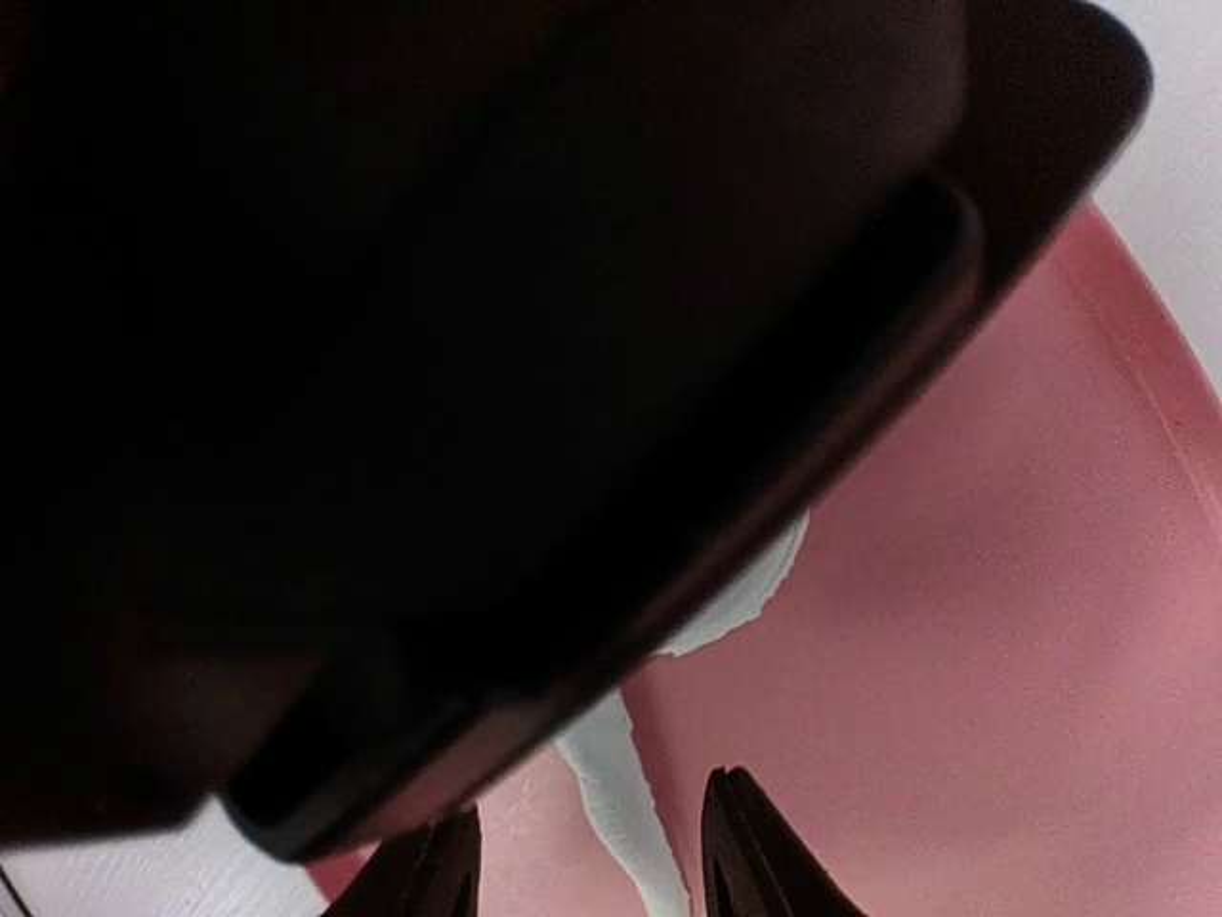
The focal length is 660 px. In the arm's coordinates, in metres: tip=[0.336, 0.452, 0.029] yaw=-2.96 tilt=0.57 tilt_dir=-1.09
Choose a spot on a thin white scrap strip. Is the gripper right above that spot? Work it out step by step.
Thin white scrap strip: pixel (596, 746)
Going straight down, the gripper lands at: (633, 739)
Error right in the image: about -0.006 m
Error up in the image: about -0.002 m
Image right, in the arm's axes = (cos(yaw), sin(yaw)) = (cos(-2.96), sin(-2.96)) = (-0.984, -0.181)
Image up, in the arm's axes = (-sin(yaw), cos(yaw)) = (0.181, -0.984)
Move = error right * image right + error up * image up = -0.006 * (-0.984, -0.181) + (-0.002) * (0.181, -0.984) = (0.006, 0.003) m
Target = tip + move = (0.336, 0.452) + (0.006, 0.003) = (0.342, 0.455) m
Length of the move = sqrt(0.006^2 + 0.003^2) = 0.007 m
Lined up (within 0.02 m)? 0.007 < 0.02, so yes
